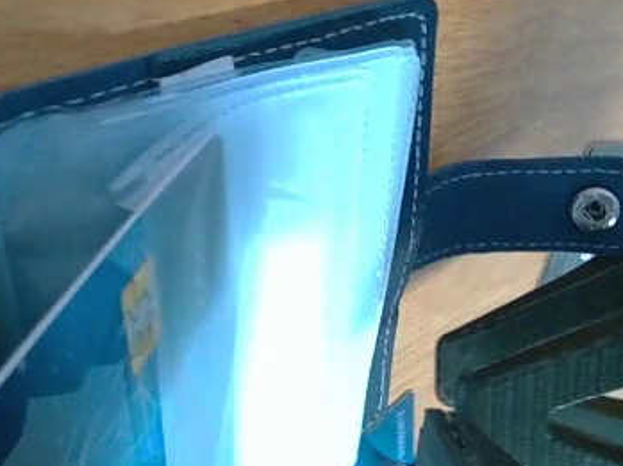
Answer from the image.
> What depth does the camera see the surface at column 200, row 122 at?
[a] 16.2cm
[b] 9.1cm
[b]
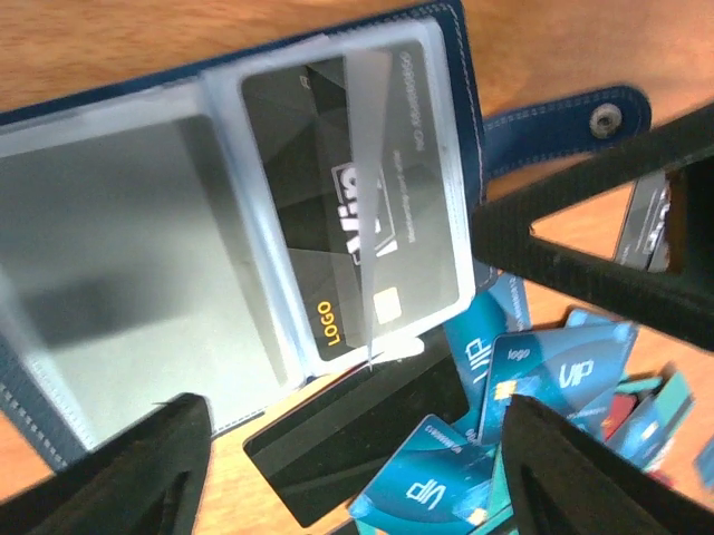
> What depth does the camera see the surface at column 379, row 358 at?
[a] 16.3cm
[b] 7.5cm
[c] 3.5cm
[a]
